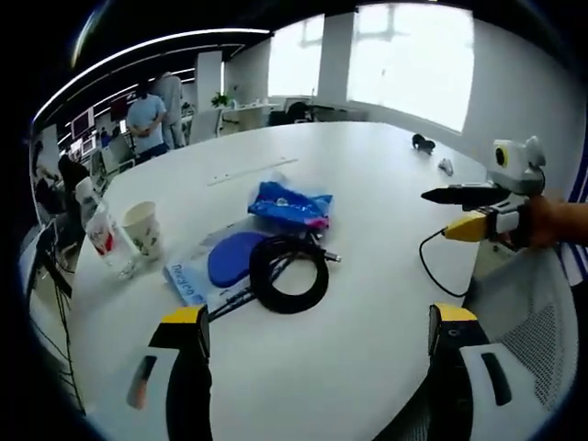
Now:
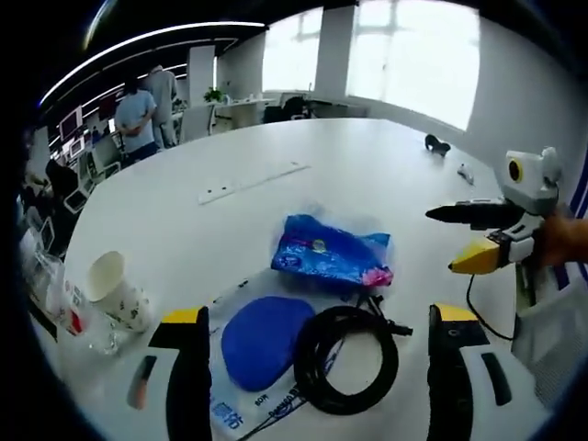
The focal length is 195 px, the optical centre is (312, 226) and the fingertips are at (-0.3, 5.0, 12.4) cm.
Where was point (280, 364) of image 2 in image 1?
[241, 271]
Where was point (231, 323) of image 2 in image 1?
[217, 247]
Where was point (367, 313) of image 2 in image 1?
[307, 243]
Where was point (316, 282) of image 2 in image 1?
[278, 226]
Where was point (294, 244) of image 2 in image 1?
[264, 200]
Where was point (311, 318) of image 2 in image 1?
[261, 241]
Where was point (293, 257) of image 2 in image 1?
[262, 207]
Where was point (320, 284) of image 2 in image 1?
[280, 226]
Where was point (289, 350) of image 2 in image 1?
[248, 263]
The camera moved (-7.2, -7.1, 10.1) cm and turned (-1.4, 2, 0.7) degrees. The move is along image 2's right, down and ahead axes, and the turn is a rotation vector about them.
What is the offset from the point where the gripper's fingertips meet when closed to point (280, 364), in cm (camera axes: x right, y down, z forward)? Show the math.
In image 1: (241, 271)
Lens distortion: too large to triangulate
Depth ≈ 14.1 cm
Right of the camera ≈ -2.8 cm
Down from the camera ≈ 12.4 cm
Offset = (right, down, depth) − fingertips = (-2.8, 12.4, 14.1) − (-0.3, 5.0, 12.4) = (-2.5, 7.4, 1.7) cm
Is that point where the fingertips would close? no
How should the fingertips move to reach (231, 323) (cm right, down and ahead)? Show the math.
In image 1: (217, 247)
Lens distortion: too large to triangulate
Depth ≈ 16.4 cm
Right of the camera ≈ -8.0 cm
Down from the camera ≈ 9.7 cm
Offset = (right, down, depth) − fingertips = (-8.0, 9.7, 16.4) − (-0.3, 5.0, 12.4) = (-7.7, 4.7, 4.0) cm
Is that point where the fingertips would close? no
